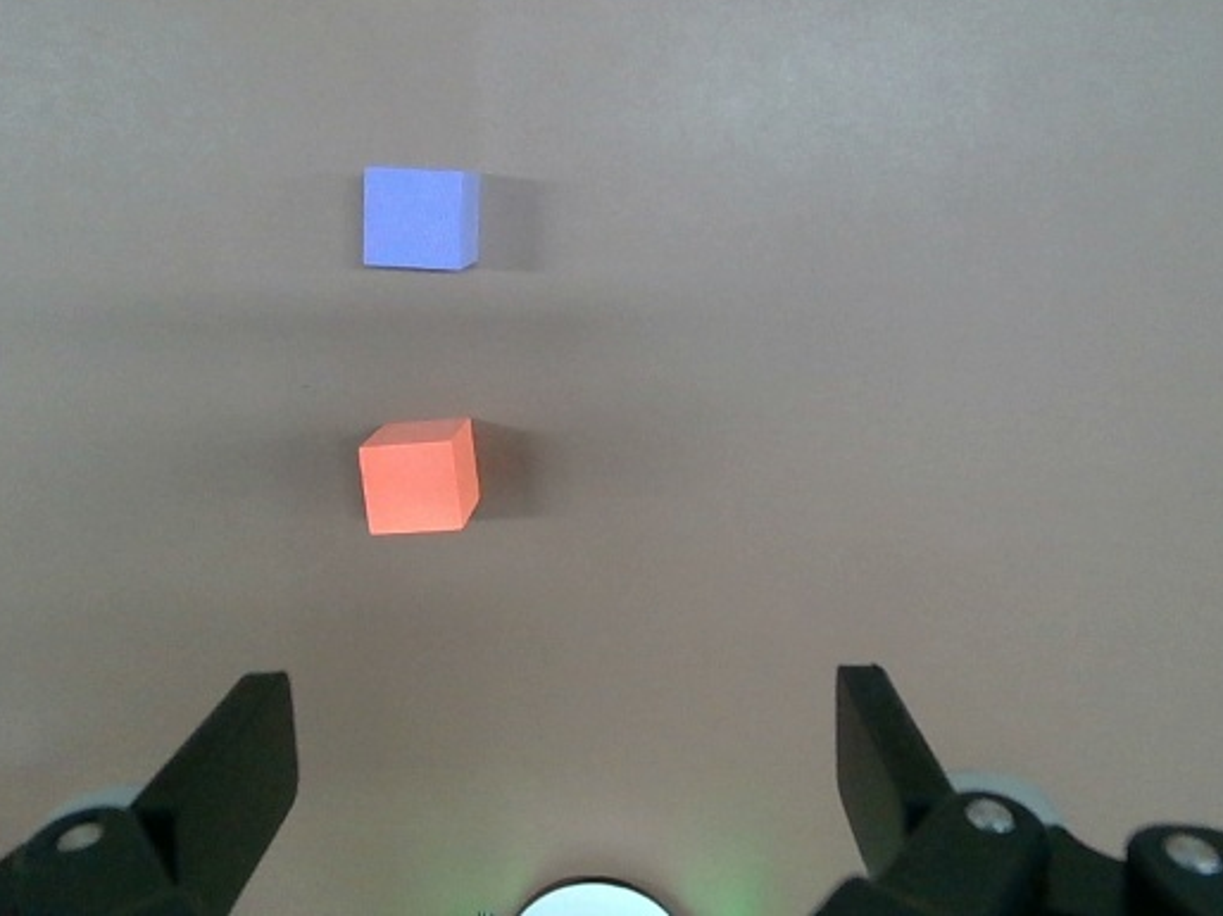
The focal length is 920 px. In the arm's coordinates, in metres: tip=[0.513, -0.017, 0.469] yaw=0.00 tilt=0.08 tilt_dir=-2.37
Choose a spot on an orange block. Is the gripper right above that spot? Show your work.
Orange block: pixel (419, 474)
Spot straight below the gripper: (646, 316)
Error right in the picture: about -0.143 m
Error up in the picture: about -0.094 m
Picture right, in the arm's axes = (cos(yaw), sin(yaw)) = (cos(0.00), sin(0.00)) = (1.000, 0.000)
Picture up, in the arm's axes = (-sin(yaw), cos(yaw)) = (0.000, 1.000)
Move = error right * picture right + error up * picture up = -0.143 * (1.000, 0.000) + (-0.094) * (0.000, 1.000) = (-0.143, -0.094) m
Target = tip + move = (0.513, -0.017) + (-0.143, -0.094) = (0.370, -0.111) m
Distance to move = sqrt((-0.143)^2 + (-0.094)^2) = 0.171 m
Lined up (within 0.02 m)? 0.171 >= 0.02, so no
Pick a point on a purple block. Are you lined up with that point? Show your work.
Purple block: pixel (419, 217)
Spot straight below the gripper: (646, 316)
Error right in the picture: about -0.134 m
Error up in the picture: about 0.069 m
Picture right, in the arm's axes = (cos(yaw), sin(yaw)) = (cos(0.00), sin(0.00)) = (1.000, 0.000)
Picture up, in the arm's axes = (-sin(yaw), cos(yaw)) = (0.000, 1.000)
Move = error right * picture right + error up * picture up = -0.134 * (1.000, 0.000) + 0.069 * (0.000, 1.000) = (-0.134, 0.069) m
Target = tip + move = (0.513, -0.017) + (-0.134, 0.069) = (0.379, 0.052) m
Distance to move = sqrt((-0.134)^2 + 0.069^2) = 0.151 m
Lined up (within 0.02 m)? 0.151 >= 0.02, so no
